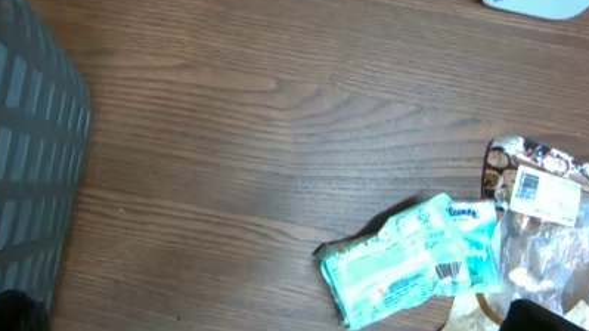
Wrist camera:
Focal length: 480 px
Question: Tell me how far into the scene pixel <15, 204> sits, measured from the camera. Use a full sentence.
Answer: From the viewpoint of this photo, pixel <15, 204> is 25.3 cm away.

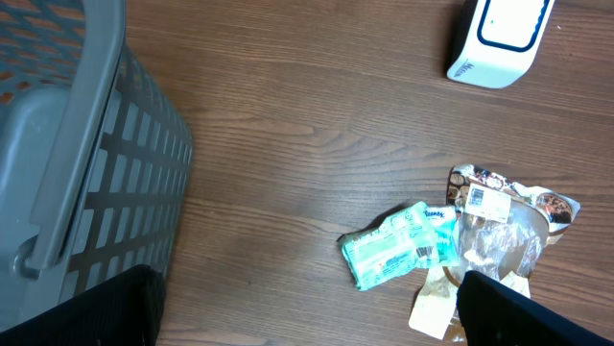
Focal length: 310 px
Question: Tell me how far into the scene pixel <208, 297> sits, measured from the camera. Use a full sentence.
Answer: From the viewpoint of this photo, pixel <208, 297> is 40.1 cm away.

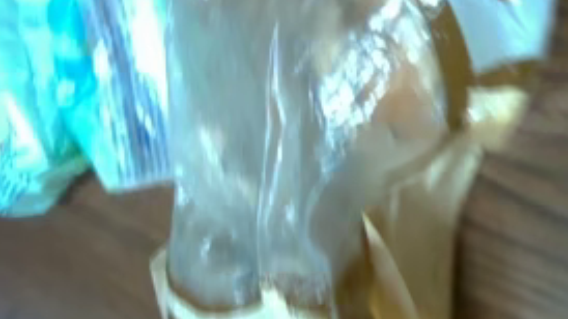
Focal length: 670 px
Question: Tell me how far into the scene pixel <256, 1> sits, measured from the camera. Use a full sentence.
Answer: From the viewpoint of this photo, pixel <256, 1> is 13.7 cm away.

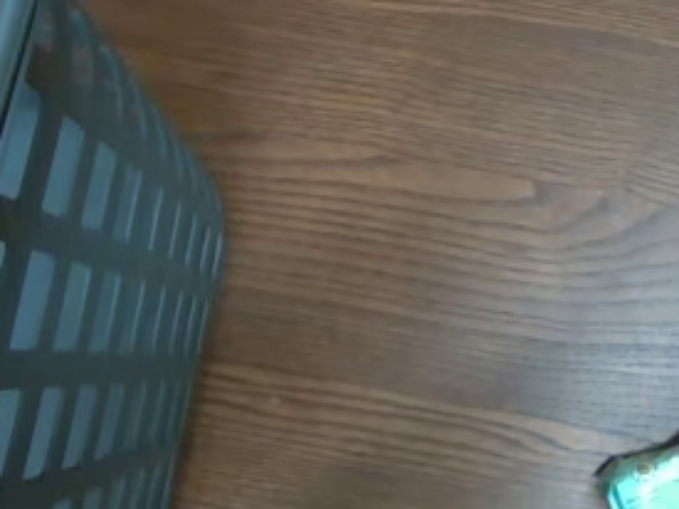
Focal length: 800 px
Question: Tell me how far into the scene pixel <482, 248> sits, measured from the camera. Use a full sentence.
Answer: From the viewpoint of this photo, pixel <482, 248> is 41.7 cm away.

